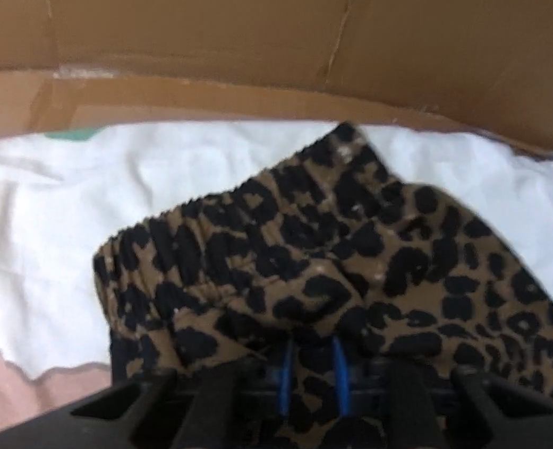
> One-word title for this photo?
Leopard
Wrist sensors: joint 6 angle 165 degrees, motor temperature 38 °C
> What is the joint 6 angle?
165 degrees
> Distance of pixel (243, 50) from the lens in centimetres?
25.7 centimetres
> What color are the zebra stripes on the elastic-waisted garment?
It has leopard spots, not stripes.
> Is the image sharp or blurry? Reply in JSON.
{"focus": "slightly blurry"}
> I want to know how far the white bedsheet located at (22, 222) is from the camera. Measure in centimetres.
17.9 centimetres
